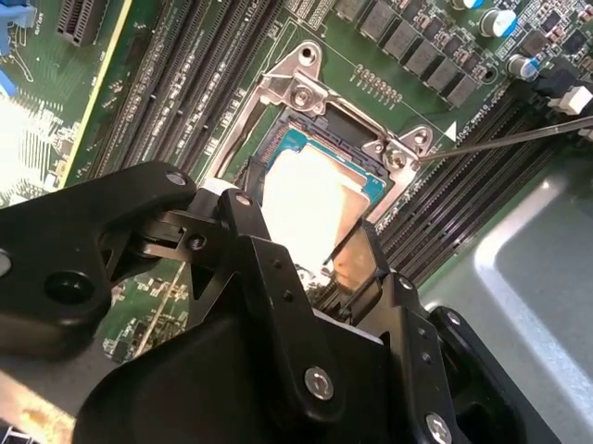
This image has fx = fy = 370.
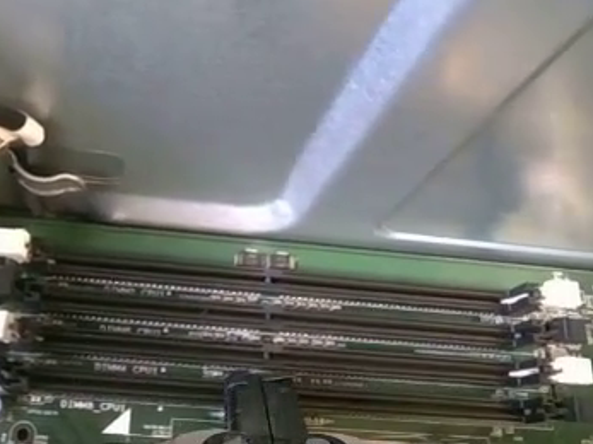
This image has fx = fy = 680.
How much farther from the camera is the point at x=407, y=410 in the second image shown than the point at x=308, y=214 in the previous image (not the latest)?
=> 37 millimeters
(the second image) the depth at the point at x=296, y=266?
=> 192 millimeters
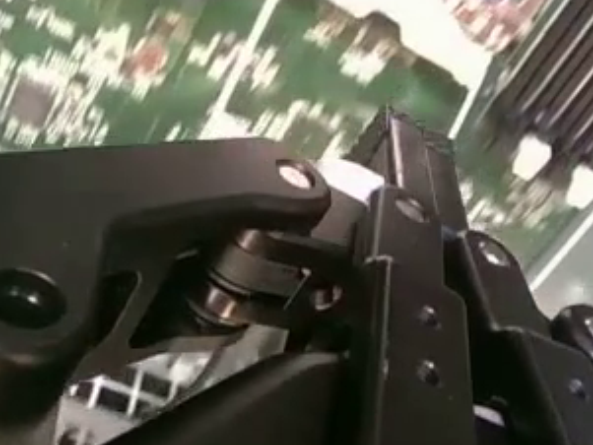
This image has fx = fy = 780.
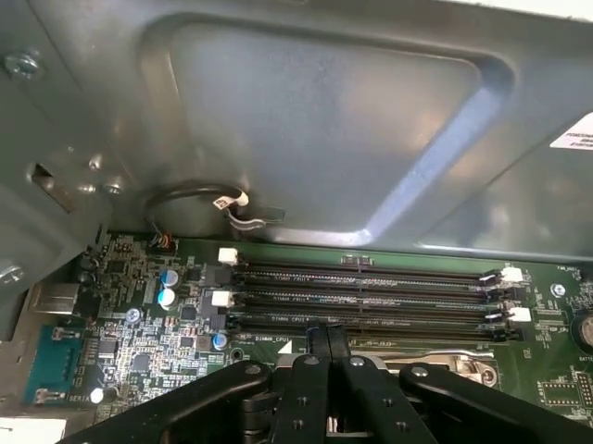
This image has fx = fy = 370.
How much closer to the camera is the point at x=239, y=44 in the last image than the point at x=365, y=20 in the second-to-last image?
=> 129 millimeters
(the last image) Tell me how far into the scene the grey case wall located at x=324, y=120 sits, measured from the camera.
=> 110 millimeters
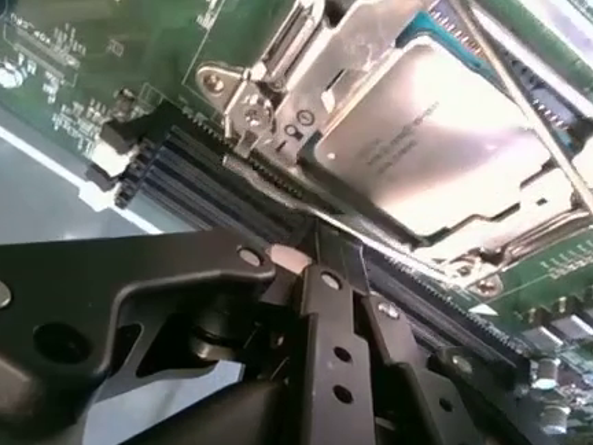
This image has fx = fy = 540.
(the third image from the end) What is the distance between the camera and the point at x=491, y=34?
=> 210 millimeters
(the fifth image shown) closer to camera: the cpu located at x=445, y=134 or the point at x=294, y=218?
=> the cpu located at x=445, y=134
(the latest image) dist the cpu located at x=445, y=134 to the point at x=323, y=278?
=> 41 millimeters
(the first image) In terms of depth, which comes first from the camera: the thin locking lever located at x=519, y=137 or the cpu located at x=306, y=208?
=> the thin locking lever
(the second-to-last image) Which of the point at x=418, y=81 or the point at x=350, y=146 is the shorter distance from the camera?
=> the point at x=418, y=81
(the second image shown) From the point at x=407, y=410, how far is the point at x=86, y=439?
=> 85 millimeters
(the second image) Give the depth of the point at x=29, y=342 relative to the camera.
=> 160 millimeters
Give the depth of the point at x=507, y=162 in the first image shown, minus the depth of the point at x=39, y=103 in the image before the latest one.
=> 65 millimeters
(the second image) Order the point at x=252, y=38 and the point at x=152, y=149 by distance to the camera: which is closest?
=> the point at x=252, y=38
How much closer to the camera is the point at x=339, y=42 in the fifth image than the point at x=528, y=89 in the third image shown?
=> 112 millimeters
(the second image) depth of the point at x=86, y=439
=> 163 millimeters
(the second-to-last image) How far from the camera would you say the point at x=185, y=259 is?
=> 185 millimeters
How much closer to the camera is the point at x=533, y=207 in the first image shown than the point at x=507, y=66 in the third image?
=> 54 millimeters
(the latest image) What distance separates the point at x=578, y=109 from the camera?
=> 106 millimeters
